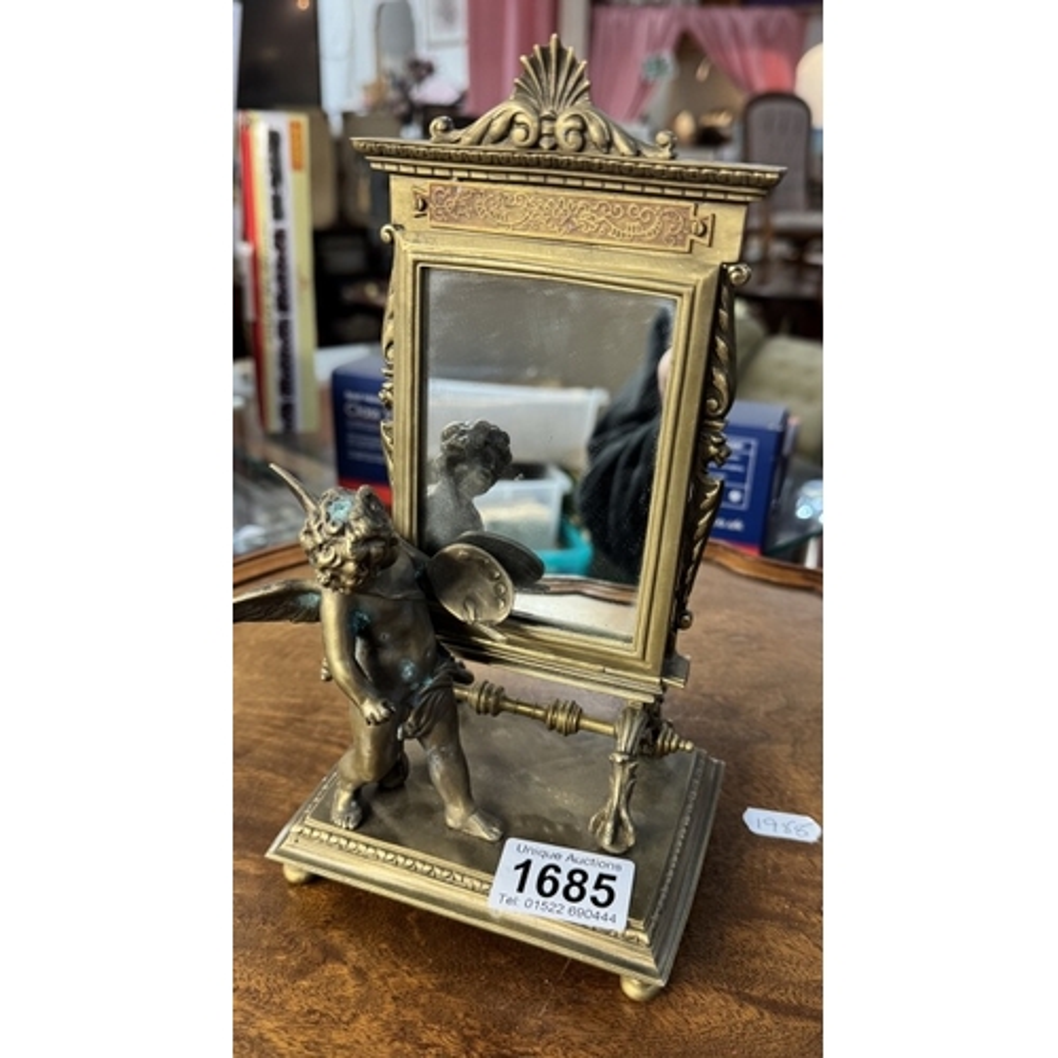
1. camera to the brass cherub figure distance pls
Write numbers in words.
Eighteen inches
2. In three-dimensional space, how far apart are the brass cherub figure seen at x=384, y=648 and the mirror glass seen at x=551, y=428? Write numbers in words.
Four inches
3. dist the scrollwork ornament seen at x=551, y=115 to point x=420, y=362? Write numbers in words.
Three inches
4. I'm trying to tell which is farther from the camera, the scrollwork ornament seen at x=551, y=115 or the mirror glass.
The mirror glass
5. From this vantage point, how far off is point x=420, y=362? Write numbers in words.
Eighteen inches
